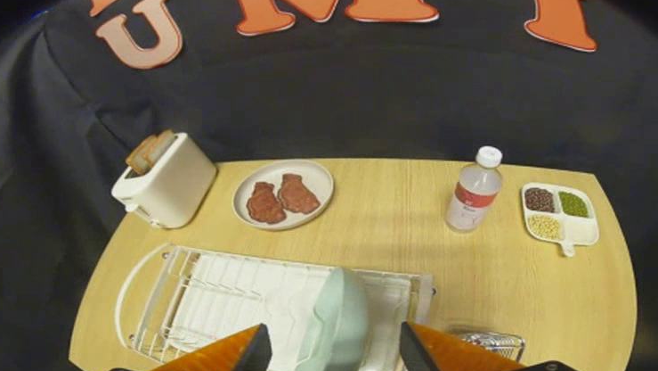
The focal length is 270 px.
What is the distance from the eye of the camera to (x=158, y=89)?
60.9cm

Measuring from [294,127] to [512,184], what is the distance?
519mm

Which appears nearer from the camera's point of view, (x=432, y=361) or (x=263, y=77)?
(x=432, y=361)

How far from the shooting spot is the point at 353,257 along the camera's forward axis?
1.503 feet

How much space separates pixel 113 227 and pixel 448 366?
1109mm

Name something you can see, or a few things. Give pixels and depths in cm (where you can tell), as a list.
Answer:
- dish rack [191, 298]: 44.5 cm
- bench [387, 226]: 49.3 cm
- plate [334, 338]

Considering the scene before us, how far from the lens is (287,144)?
2.214 ft

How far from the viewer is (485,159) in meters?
0.355

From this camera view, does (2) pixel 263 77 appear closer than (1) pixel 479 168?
No

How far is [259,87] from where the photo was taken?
58.1cm

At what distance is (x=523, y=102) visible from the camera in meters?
0.454

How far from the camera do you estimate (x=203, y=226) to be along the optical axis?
1.866 ft

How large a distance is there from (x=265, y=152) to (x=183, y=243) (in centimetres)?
31.1

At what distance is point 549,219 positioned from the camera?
1.382 feet

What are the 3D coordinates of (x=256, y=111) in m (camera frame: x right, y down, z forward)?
(-0.170, -0.184, 0.629)

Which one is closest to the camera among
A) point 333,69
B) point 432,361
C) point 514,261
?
point 432,361

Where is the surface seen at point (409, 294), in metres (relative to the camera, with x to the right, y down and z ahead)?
(0.124, 0.161, 0.374)

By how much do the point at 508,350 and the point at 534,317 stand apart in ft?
0.260
